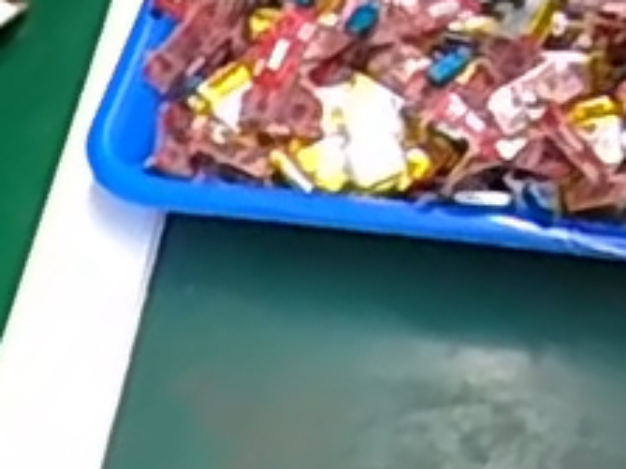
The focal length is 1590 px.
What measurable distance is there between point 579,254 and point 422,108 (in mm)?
72

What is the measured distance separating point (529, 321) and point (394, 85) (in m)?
0.093

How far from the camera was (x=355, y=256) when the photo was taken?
513 mm

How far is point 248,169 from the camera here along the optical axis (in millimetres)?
528

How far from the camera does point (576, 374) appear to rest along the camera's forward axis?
498 millimetres

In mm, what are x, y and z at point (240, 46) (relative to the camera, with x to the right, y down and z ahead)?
(-26, -66, 563)

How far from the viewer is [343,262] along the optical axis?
1.686 ft

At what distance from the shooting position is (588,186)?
0.496 metres

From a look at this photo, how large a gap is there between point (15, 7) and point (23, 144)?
5.7 cm

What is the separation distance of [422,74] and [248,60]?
0.060m

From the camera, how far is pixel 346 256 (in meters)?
0.513

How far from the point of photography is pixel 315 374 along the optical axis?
0.504m

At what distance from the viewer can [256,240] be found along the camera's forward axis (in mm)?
518

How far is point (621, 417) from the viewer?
488 mm

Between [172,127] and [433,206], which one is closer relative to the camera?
[433,206]

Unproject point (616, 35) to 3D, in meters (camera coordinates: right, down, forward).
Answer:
(0.098, -0.064, 0.509)

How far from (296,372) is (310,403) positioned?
13mm

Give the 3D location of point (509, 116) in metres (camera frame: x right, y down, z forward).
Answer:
(0.063, -0.038, 0.507)

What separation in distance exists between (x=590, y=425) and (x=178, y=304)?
137 millimetres

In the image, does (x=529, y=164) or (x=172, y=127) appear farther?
(x=172, y=127)
